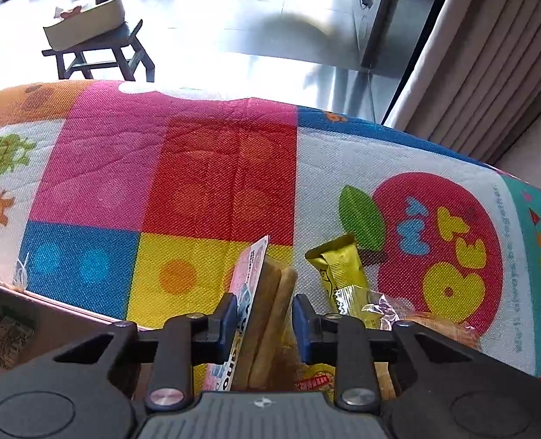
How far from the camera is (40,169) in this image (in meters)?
0.21

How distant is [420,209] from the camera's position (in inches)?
8.60

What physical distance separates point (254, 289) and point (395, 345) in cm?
5.5

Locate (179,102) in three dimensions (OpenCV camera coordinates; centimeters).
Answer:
(-7.0, -9.1, 23.4)

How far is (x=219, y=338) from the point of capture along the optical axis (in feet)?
0.29

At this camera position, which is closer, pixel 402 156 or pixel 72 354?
pixel 72 354

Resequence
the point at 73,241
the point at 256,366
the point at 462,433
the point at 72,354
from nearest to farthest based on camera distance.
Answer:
the point at 462,433
the point at 72,354
the point at 256,366
the point at 73,241

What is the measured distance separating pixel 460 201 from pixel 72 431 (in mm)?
264

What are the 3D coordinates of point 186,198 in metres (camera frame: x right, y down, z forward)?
(-0.054, -0.014, 0.203)

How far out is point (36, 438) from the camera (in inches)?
1.40

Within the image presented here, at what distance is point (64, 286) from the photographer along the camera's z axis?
0.17 meters

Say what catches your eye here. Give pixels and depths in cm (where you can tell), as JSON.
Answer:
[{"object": "biscuit packet", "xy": [265, 305], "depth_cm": 12.2}, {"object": "gold wrapper", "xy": [340, 270]}]

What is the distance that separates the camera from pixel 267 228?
7.81 inches

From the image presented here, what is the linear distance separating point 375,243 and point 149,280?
0.470 ft

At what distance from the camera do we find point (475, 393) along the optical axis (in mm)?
51

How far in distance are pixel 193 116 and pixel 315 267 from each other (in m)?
0.14

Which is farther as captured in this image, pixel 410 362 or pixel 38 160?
pixel 38 160

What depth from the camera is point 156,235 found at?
0.624 feet
